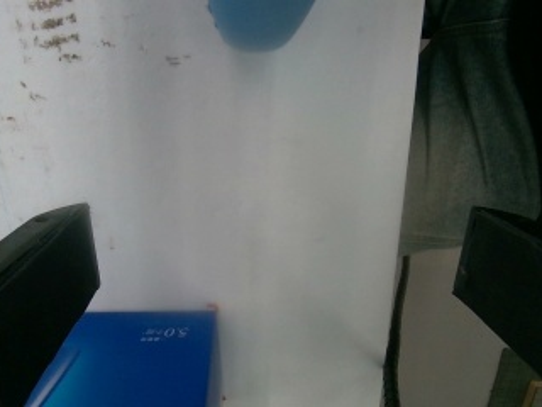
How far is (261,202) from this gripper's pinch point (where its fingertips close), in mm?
159

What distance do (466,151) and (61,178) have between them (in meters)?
0.376

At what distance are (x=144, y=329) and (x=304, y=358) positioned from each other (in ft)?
0.448

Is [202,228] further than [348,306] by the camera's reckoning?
No

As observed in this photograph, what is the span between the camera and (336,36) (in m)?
0.244

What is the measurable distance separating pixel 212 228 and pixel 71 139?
0.388 feet

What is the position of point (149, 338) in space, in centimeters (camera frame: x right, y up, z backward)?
(-8.9, -9.9, -26.3)

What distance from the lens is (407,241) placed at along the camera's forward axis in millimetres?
429

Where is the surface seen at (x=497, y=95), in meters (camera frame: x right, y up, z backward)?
(0.215, 0.103, -0.370)

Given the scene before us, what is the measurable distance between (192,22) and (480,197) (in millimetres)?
330

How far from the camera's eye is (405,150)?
0.270m

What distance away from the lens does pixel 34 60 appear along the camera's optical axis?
0.755ft

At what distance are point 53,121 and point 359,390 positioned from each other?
13.06 inches

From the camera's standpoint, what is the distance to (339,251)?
29.0 cm

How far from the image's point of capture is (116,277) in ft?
0.923

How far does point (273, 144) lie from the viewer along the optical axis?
0.261m

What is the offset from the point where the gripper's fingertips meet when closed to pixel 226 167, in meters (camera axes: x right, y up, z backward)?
(-0.032, 0.034, -0.149)

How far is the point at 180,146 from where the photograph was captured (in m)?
0.256

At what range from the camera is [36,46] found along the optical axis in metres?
0.228

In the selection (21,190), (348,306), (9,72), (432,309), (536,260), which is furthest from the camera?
(432,309)

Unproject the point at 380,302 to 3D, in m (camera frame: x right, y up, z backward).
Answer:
(0.088, -0.080, -0.306)

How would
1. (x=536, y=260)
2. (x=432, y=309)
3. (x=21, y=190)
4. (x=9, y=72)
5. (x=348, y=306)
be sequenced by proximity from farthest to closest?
(x=432, y=309) → (x=348, y=306) → (x=21, y=190) → (x=9, y=72) → (x=536, y=260)

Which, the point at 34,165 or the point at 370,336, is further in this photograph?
the point at 370,336

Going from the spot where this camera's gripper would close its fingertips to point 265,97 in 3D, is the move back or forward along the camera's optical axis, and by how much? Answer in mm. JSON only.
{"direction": "forward", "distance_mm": 137}

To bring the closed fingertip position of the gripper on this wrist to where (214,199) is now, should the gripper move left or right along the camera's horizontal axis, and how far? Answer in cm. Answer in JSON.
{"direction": "left", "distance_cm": 4.2}

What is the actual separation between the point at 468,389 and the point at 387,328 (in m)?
1.108

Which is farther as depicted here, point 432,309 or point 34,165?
point 432,309
